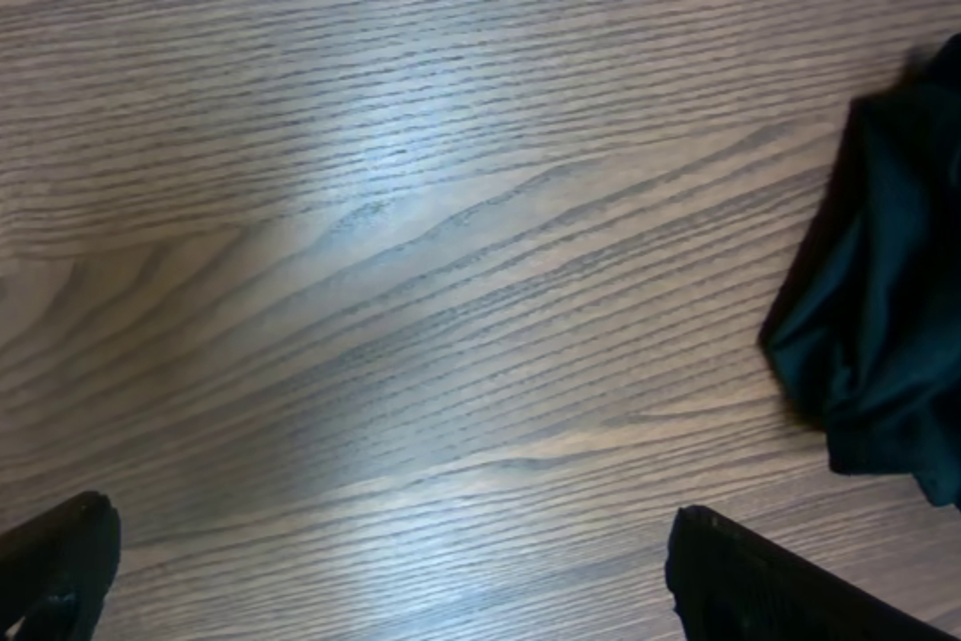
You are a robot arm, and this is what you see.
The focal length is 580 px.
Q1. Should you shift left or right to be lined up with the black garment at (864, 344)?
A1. I'm going with right.

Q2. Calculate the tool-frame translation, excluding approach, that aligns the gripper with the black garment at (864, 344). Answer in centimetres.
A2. It's 21.2 cm right and 5.1 cm down.

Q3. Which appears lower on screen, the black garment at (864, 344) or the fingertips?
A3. In the shot, the fingertips appear lower than the black garment at (864, 344).

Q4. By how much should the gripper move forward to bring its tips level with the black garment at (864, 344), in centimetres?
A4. That'd be 15.8 cm.

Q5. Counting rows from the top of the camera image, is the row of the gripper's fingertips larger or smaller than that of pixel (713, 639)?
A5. The row number is smaller for the gripper's fingertips.

